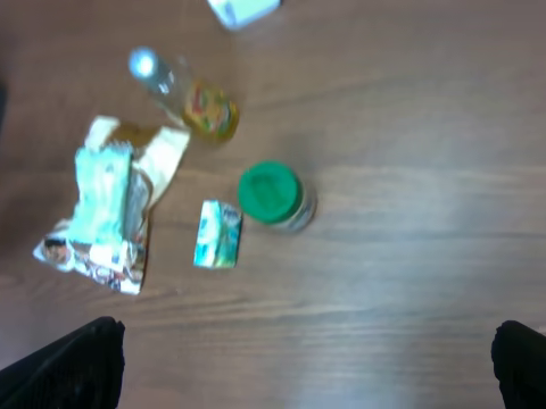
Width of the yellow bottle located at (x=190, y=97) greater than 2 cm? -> Yes.
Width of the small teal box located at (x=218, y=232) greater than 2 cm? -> Yes.
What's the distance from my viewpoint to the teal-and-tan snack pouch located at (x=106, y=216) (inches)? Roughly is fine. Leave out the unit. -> 18
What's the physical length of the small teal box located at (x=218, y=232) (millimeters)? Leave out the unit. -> 78
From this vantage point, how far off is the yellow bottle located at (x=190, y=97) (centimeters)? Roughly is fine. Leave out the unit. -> 40
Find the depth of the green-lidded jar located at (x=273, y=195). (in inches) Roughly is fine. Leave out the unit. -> 15
